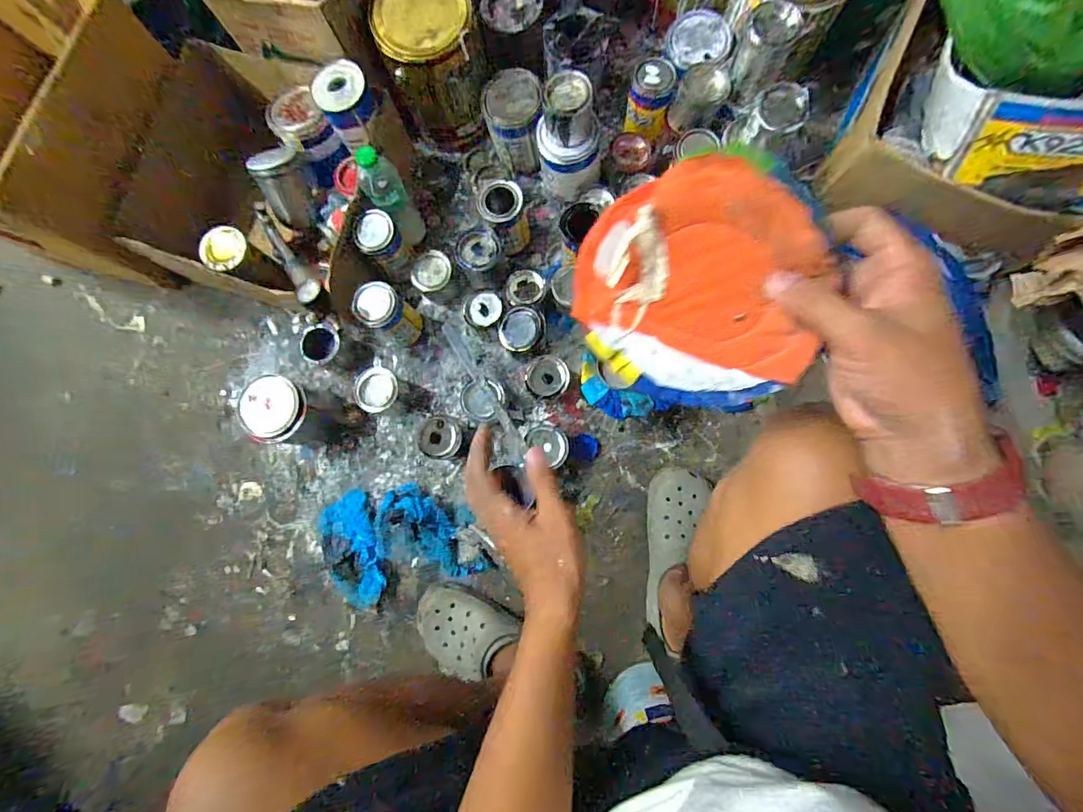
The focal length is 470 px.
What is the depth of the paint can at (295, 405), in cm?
77.9
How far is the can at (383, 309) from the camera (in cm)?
78.4
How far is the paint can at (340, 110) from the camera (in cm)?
73.6
